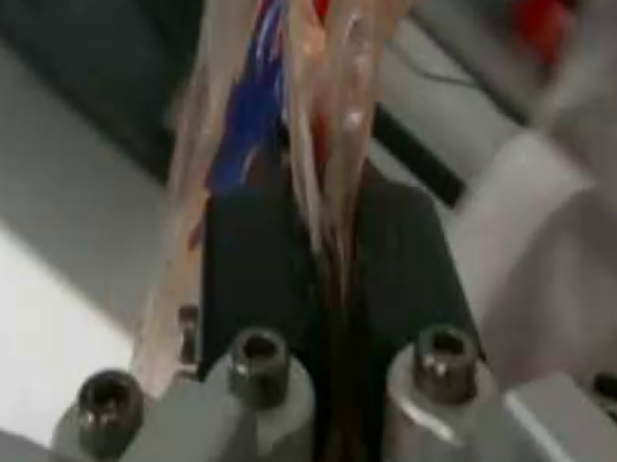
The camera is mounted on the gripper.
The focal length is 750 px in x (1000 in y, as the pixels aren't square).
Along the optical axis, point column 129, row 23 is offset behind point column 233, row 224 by 66.7 cm.
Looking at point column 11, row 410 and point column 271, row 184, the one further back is point column 11, row 410.
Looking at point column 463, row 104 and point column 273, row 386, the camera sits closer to point column 273, row 386.
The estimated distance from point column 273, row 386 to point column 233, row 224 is 2.9 cm.
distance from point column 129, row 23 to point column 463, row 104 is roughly 134.6 cm
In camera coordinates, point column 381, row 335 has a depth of 10.2 cm.
